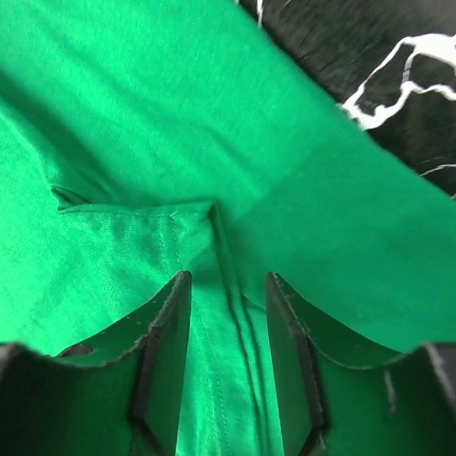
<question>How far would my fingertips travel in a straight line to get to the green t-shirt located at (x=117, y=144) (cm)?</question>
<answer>about 8.2 cm</answer>
